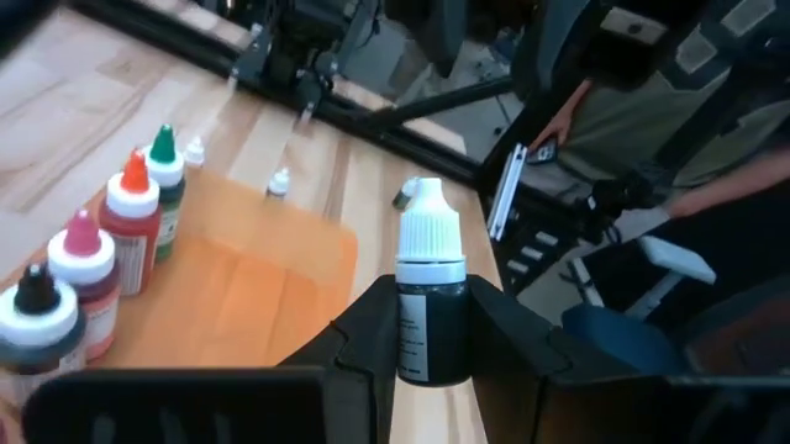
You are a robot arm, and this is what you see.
Tell me the width of the bottle at (x=432, y=260) in the real world. Use metres. Number only.
0.017
Need to know how long the bottle at (x=432, y=260) is before moving on. Use metres. Number only.
0.050
What's the depth to the white cap at (x=280, y=179)? Use metres. Number only.
0.402
